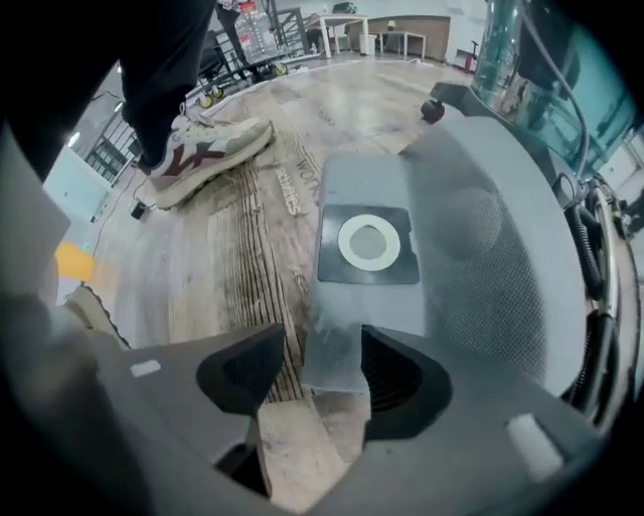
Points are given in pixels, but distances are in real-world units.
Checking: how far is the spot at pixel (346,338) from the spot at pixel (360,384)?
56 mm
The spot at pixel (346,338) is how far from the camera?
127 mm
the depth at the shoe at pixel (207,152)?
200 mm
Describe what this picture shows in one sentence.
A gripper's two dark-tipped jaws reach toward a grey fabric bag with a ringed dark panel, above a wood-patterned floor where a person in sneakers stands nearby.
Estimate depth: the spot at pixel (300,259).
163 mm
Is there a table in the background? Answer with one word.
Yes
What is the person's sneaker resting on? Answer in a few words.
The wood-patterned floor.
